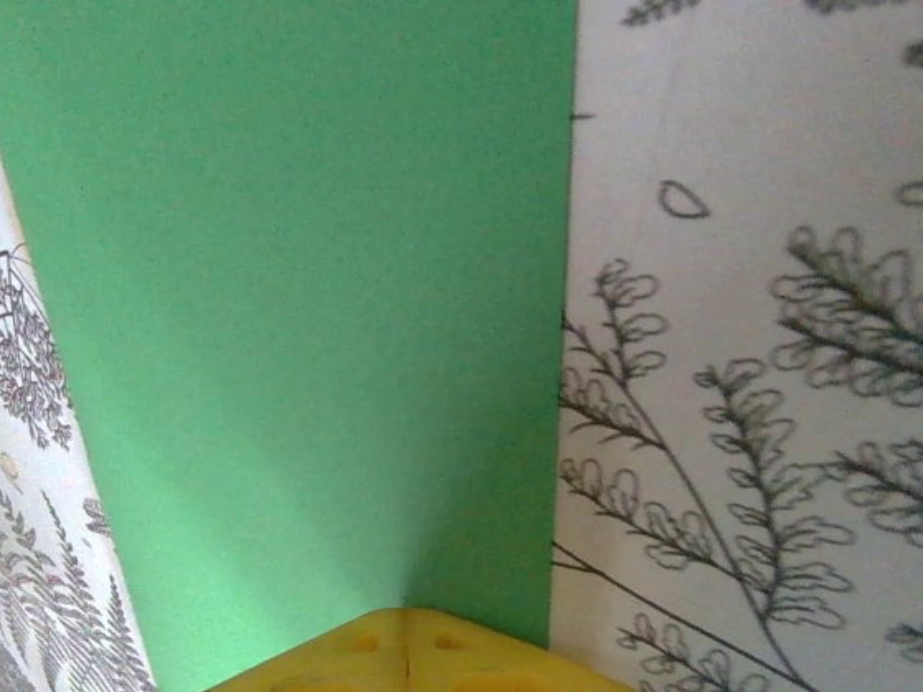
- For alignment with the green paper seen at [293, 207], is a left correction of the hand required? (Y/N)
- Y
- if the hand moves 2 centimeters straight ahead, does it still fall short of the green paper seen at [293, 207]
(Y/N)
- N
